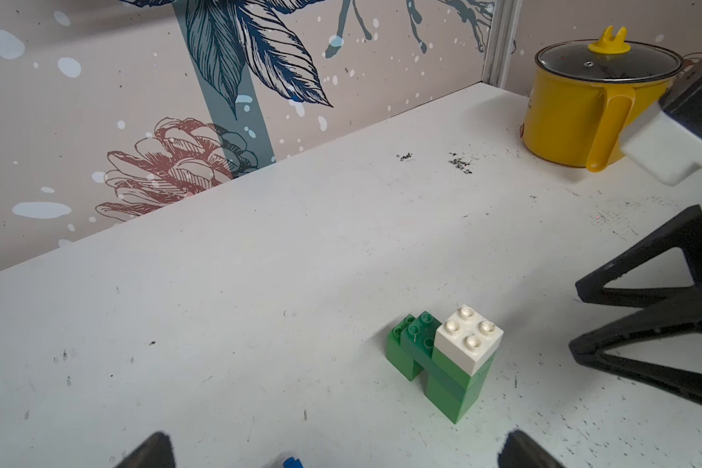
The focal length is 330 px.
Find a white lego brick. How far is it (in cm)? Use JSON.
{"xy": [467, 338], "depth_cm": 22.1}
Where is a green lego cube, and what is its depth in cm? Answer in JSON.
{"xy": [398, 357], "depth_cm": 30.5}
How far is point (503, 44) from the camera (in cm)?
75.8
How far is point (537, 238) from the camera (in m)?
0.42
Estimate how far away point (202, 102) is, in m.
0.54
